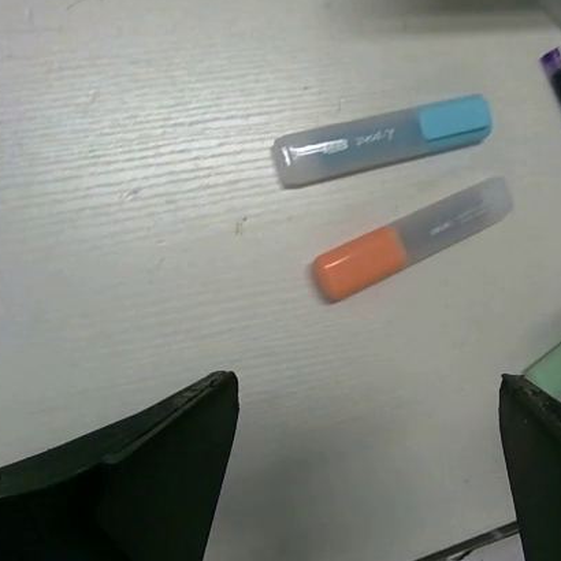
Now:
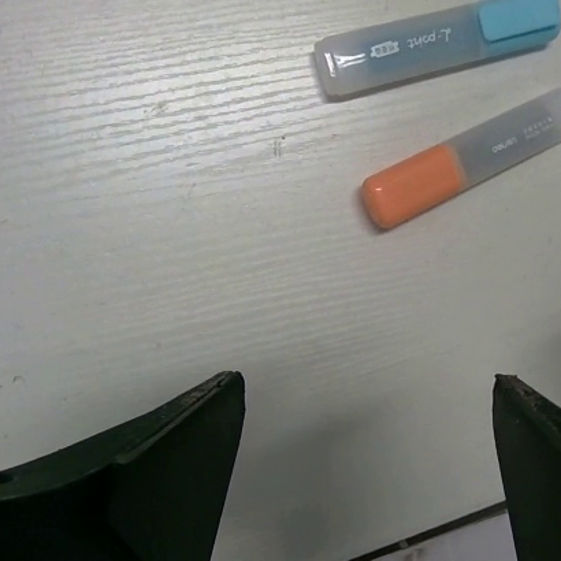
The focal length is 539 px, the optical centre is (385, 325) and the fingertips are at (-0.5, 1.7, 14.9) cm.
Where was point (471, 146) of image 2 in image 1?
[412, 228]
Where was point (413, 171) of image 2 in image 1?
[360, 251]
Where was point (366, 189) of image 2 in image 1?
[317, 265]
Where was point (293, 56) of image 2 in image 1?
[255, 150]
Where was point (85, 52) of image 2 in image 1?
[70, 146]
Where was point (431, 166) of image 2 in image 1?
[376, 245]
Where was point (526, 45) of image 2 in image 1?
[461, 142]
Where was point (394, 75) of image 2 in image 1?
[344, 167]
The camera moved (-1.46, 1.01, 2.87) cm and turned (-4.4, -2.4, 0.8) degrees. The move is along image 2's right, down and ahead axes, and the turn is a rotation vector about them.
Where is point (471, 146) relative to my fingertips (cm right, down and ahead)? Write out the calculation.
In image 1: (412, 228)
Lens distortion: small
Without the rotation = (412, 228) rotated by (4.4, 2.4, -0.8) degrees = (434, 184)
Parallax in y = 184 - 146 = 38 px
Pixels from centre = 184 - 325 = -141 px
Depth = (focal length * move down - pixels from centre * move ahead) / parallax = (539 * 1.01 - (-141) * 2.87) / 38 = (544.39 - (-404.67)) / 38 = 949.06 / 38 = 25.0 cm
Right of the camera = (x - centre x) * depth / focal length = (471 - 385) * 25.0 / 539 = 4.0 cm
Down from the camera = (y - centre y) * depth / focal length = (146 - 325) * 25.0 / 539 = -8.3 cm
From the fingertips = (right, down, depth) - fingertips = (4.0, -8.3, 25.0) - (-0.5, 1.7, 14.9) = (4.5, -10.0, 10.1) cm
Is that point where the fingertips would close? no
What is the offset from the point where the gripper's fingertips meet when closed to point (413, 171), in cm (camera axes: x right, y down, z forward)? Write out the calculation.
In image 1: (360, 251)
Lens distortion: small
Without the rotation = (360, 251) rotated by (4.4, 2.4, -0.8) degrees = (381, 209)
Parallax in y = 209 - 171 = 38 px
Pixels from centre = 209 - 325 = -116 px
Depth = (focal length * move down - pixels from centre * move ahead) / parallax = (539 * 1.01 - (-116) * 2.87) / 38 = (544.39 - (-332.92)) / 38 = 877.31 / 38 = 23.1 cm
Right of the camera = (x - centre x) * depth / focal length = (413 - 385) * 23.1 / 539 = 1.2 cm
Down from the camera = (y - centre y) * depth / focal length = (171 - 325) * 23.1 / 539 = -6.6 cm
From the fingertips = (right, down, depth) - fingertips = (1.2, -6.6, 23.1) - (-0.5, 1.7, 14.9) = (1.7, -8.3, 8.2) cm
Is that point where the fingertips would close? no
